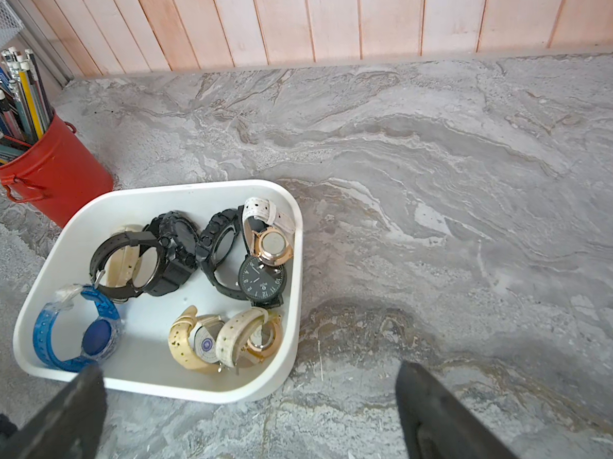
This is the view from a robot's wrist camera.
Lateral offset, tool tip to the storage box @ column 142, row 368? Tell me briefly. About 10.0 centimetres left.
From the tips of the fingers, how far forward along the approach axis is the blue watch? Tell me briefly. The blue watch: 16.4 centimetres.
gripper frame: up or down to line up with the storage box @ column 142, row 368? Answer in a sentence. Shift down.
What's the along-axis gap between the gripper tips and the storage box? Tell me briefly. 14.3 centimetres in the pointing direction.
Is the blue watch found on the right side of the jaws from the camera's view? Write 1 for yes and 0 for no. 0
